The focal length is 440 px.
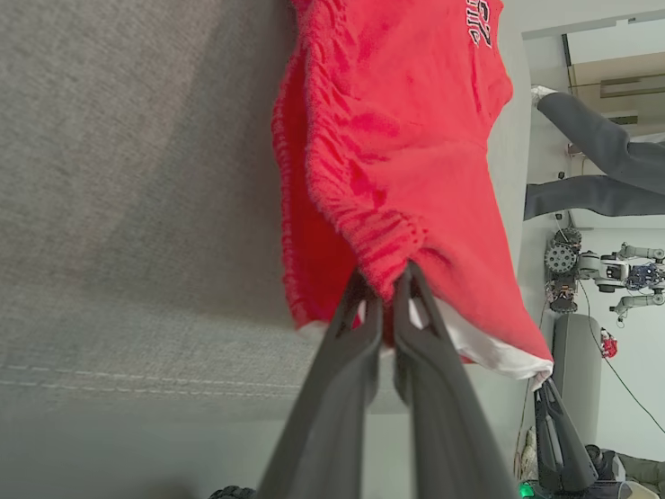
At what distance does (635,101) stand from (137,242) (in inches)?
169.64

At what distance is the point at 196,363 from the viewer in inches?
7.18

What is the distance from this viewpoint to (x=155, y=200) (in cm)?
14.2

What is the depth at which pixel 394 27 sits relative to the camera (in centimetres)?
19.7

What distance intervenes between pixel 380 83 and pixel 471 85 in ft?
0.338

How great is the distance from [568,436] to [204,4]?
336mm

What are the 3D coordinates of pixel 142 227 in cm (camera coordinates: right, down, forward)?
(-5.9, -0.7, 14.2)

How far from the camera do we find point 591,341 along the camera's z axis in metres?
3.003

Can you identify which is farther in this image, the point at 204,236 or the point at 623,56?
the point at 623,56

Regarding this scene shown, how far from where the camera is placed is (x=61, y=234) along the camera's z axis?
0.126m

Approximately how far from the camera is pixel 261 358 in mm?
208

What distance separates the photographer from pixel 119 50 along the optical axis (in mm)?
121

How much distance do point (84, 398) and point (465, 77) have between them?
0.250m

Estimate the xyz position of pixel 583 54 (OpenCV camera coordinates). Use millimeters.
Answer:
(1966, -1534, 3250)

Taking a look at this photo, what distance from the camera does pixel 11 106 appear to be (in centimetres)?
10.7

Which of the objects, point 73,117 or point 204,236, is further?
point 204,236
